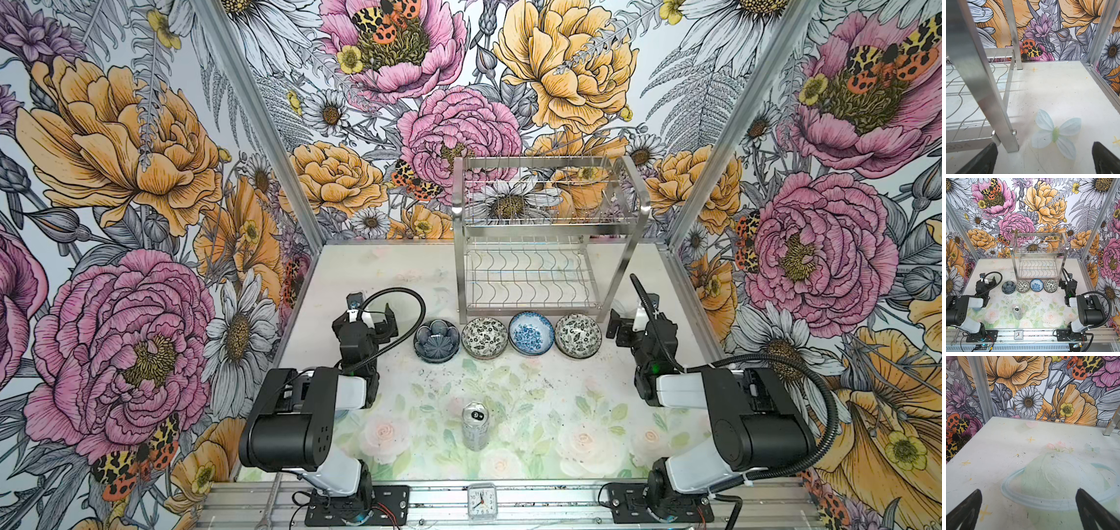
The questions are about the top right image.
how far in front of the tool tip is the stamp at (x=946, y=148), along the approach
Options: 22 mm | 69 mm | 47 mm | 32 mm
22 mm
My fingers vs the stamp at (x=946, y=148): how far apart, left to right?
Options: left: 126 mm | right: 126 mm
left: 126 mm
